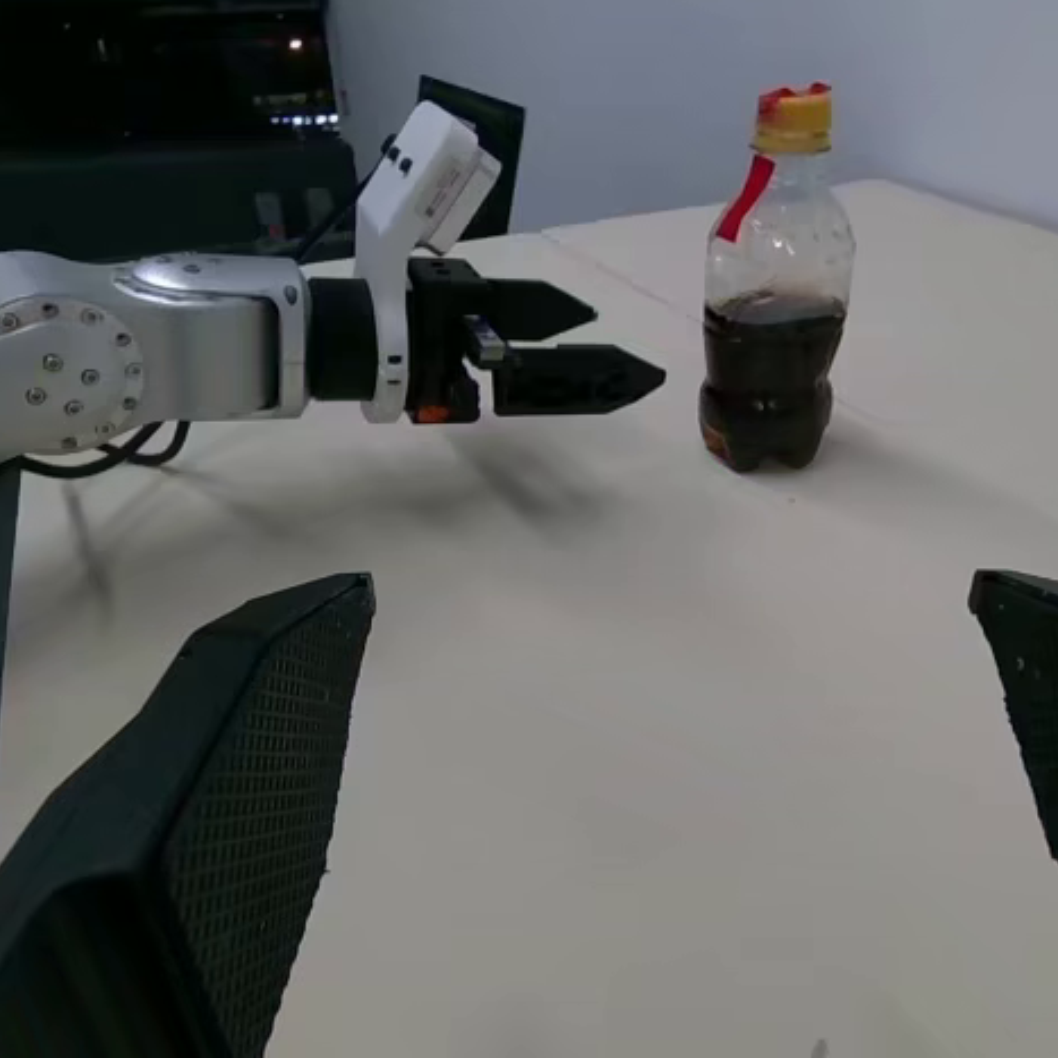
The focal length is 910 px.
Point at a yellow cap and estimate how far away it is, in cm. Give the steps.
Position in the image: (794, 118)
Edge pixels: (757, 118), (830, 118)
Span in the image = 830 - 757 = 73 px
True span: about 2.9 cm
Depth = focal length * true span / span in the image = 910 * 2.9 / 73 = 36.2 cm
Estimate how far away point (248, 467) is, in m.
0.44
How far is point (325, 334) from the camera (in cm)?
35.0
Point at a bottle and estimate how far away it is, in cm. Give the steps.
Position in the image: (780, 248)
Edge pixels: (765, 458), (793, 92)
Span in the image = sqrt((793 - 765)^2 + (458 - 92)^2) = 367 px
True span: about 15.7 cm
Depth = focal length * true span / span in the image = 910 * 15.7 / 367 = 38.9 cm
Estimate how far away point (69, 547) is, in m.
0.39
